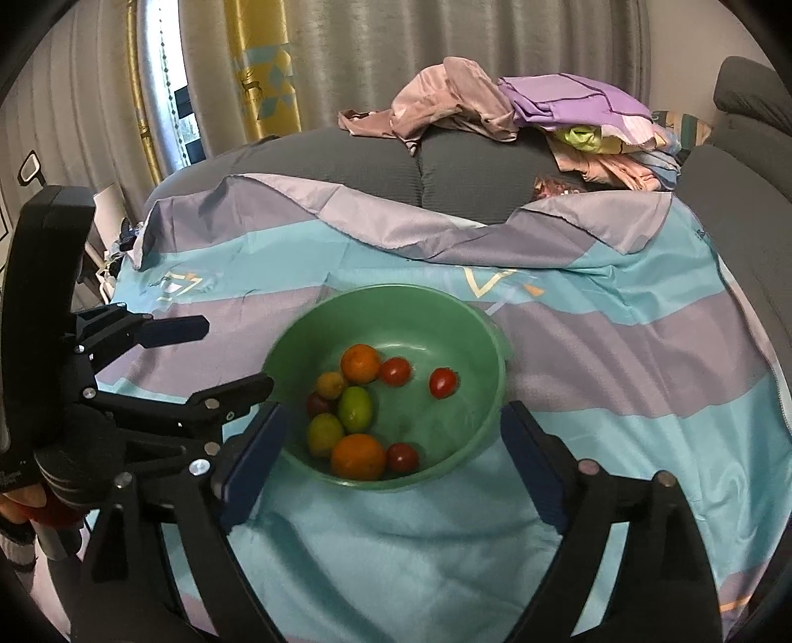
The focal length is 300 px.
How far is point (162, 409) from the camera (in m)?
0.095
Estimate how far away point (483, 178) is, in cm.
50.5
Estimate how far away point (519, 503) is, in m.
0.209
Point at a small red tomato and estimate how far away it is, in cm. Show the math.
Position in the image: (394, 371)
Edge pixels: (379, 371), (411, 371)
Apparent size = 411 - 379 = 32 px
True size: about 3.2 cm
Distance from the camera = focal length * true size / apparent size = 300 * 3.2 / 32 = 30.0 cm
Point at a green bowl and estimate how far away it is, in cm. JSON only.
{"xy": [424, 327], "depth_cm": 31.5}
